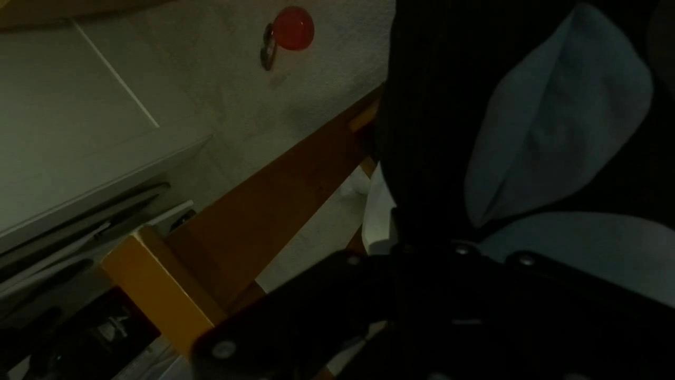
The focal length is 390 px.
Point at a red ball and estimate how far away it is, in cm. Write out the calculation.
Location: (293, 24)
Endpoints: (272, 28), (314, 28)
Size in pixels = 314 - 272 = 42 px
True size ~ 11.4 cm
Distance from the camera = focal length * true size / size in pixels = 390 * 11.4 / 42 = 105.9 cm
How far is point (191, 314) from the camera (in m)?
0.282
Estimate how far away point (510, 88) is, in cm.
17.6
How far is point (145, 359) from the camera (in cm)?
148.8
